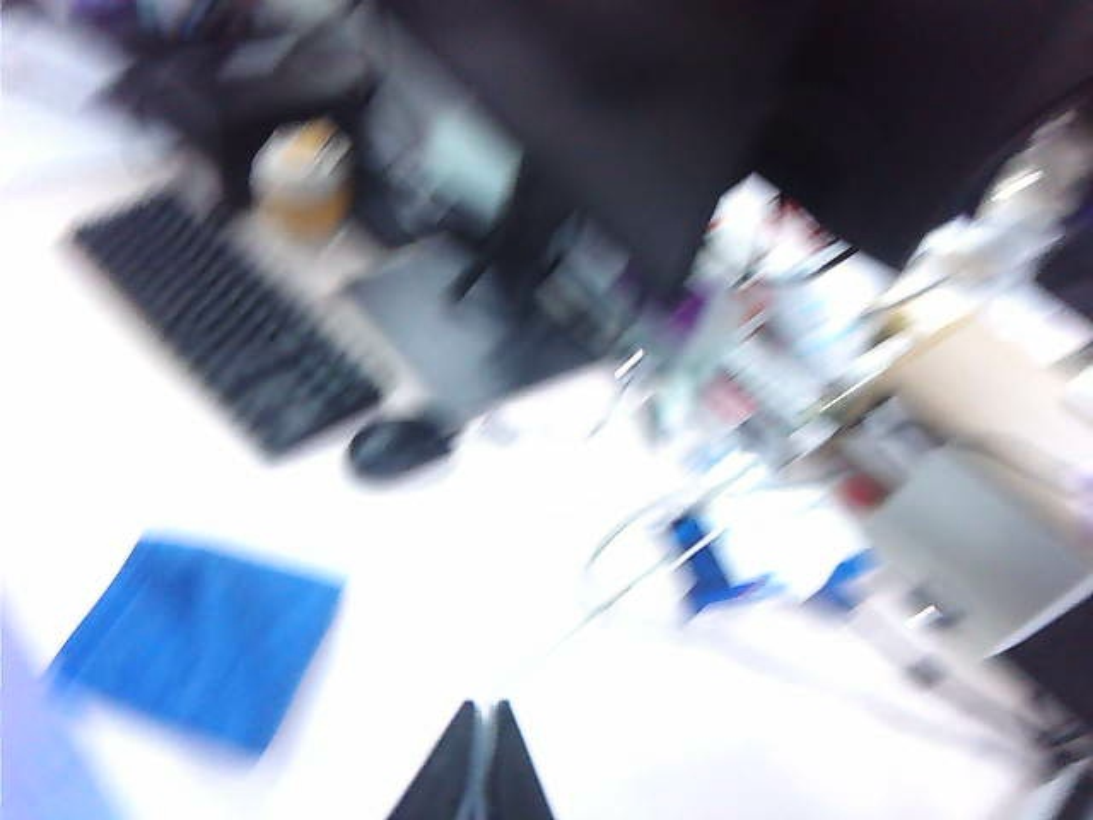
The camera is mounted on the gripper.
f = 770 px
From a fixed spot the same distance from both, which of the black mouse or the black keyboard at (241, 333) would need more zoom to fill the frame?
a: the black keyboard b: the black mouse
b
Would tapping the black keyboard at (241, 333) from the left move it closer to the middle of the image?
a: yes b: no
a
